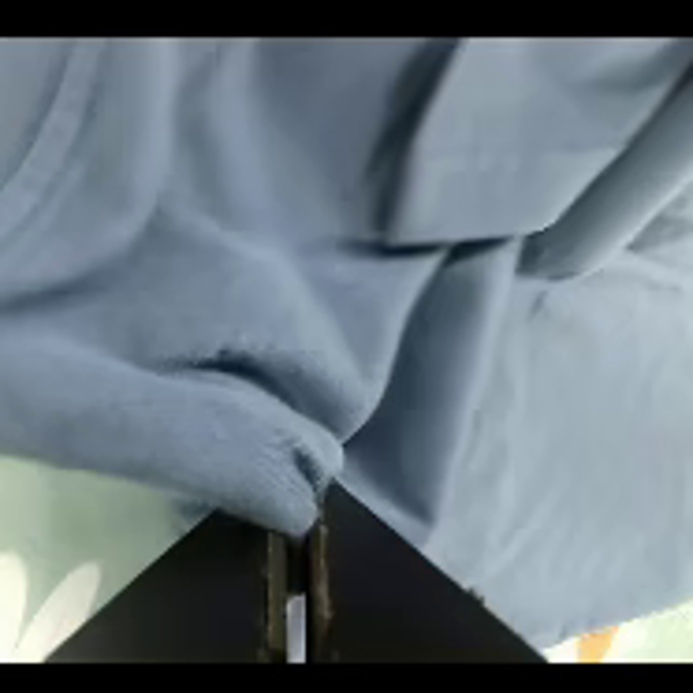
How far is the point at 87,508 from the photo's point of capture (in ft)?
0.67

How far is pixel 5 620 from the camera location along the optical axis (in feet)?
0.64

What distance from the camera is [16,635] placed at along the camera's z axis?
198mm

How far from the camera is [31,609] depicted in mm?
200

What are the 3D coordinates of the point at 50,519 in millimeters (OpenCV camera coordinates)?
(-67, 39, 198)

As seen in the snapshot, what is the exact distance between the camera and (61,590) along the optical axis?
0.671 ft

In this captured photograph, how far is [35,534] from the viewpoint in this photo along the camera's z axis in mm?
196

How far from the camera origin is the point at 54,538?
20.0cm

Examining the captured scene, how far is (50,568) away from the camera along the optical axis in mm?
201

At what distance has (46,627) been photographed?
0.667 feet
